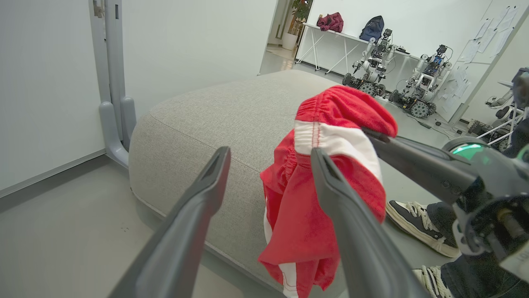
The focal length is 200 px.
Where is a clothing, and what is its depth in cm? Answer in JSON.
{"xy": [331, 22], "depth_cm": 338.1}
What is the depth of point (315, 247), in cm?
11.8
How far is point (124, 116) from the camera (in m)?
0.672
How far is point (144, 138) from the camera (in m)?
0.434
